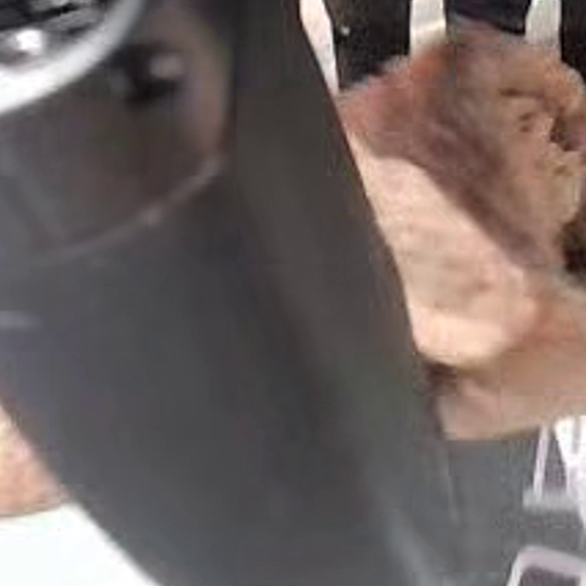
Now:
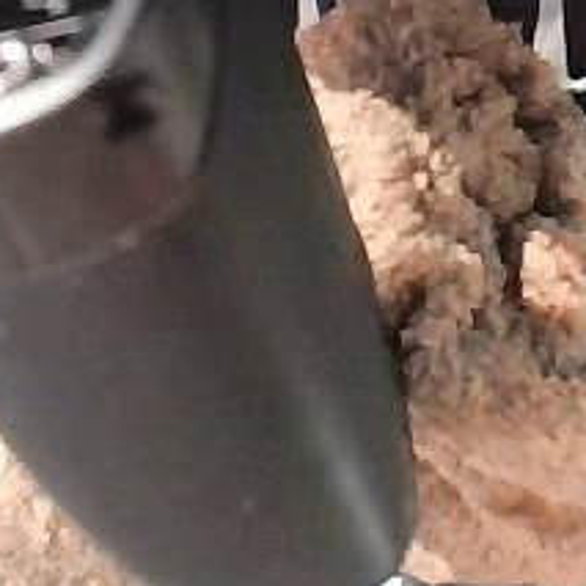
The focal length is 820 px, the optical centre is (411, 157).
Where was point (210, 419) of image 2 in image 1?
on the gripper
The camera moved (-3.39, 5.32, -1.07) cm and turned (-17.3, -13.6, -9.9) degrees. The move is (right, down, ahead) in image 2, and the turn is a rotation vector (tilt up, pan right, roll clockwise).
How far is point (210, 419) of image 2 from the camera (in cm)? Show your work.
Same point in image 1: it moves with the camera, so can't triangulate
Estimated depth ≈ 6.2 cm
